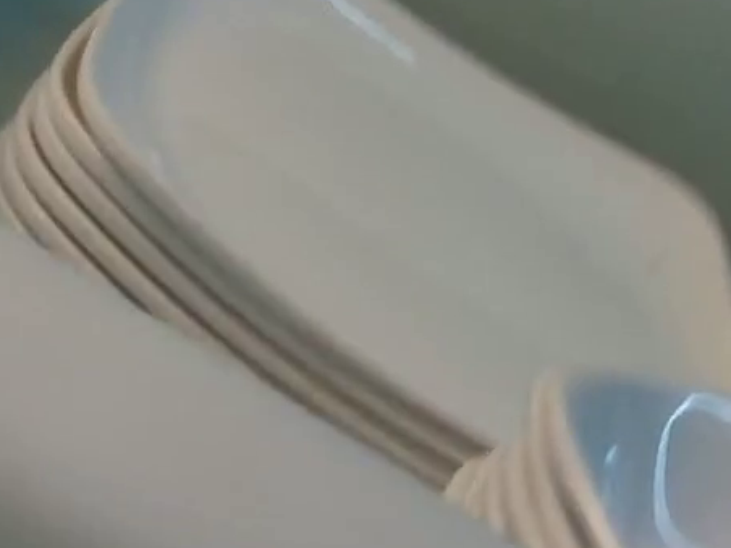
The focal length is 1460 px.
How much distance separates the camera from pixel (84, 5)?
Answer: Pixel (84, 5) has a depth from the camera of 22.4 inches.
In terms of distance to the camera, which is greater: pixel (309, 89) or pixel (211, 202)?
Answer: Out of pixel (309, 89) and pixel (211, 202), the one further from the camera is pixel (309, 89).
Ranking pixel (675, 146) and pixel (544, 291) by distance from the camera, which comes out farther?
Answer: Looking at pixel (675, 146) and pixel (544, 291), the one further back is pixel (675, 146).
how far apart pixel (686, 89) and pixel (309, 89)
Answer: The distance from pixel (686, 89) to pixel (309, 89) is 8.7 inches.
Range to pixel (686, 89)?
Answer: Seen from the camera, pixel (686, 89) lies at a depth of 24.2 inches.
Looking at this photo, what's the depth of pixel (80, 251)?
Answer: From where the picture was taken, pixel (80, 251) is about 14.2 inches away.
Estimate the distance that separates pixel (675, 146) and pixel (80, 251).
Answer: Pixel (675, 146) and pixel (80, 251) are 13.2 inches apart.
